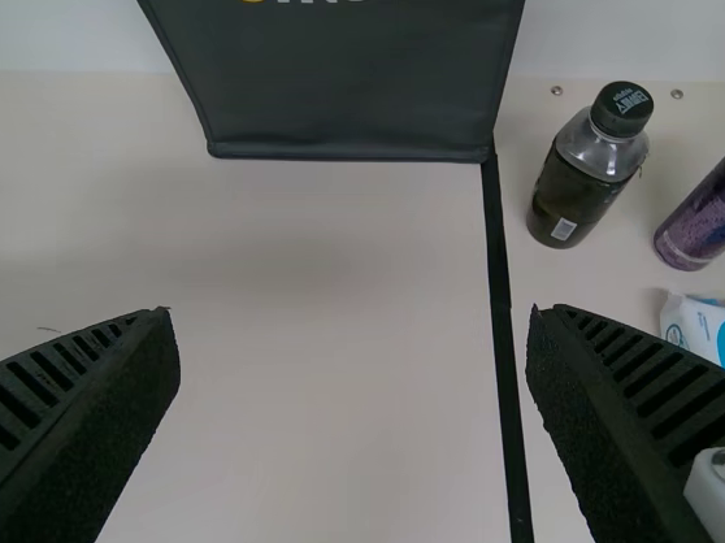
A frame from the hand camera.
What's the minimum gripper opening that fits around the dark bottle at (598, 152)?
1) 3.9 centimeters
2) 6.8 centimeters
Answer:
2) 6.8 centimeters
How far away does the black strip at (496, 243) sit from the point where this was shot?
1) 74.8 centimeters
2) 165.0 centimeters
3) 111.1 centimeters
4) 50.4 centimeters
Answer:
4) 50.4 centimeters
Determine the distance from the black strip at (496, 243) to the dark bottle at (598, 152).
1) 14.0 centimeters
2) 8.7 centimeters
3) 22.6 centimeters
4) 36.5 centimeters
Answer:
1) 14.0 centimeters
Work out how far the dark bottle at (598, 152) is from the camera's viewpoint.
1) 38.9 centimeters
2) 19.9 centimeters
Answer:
1) 38.9 centimeters
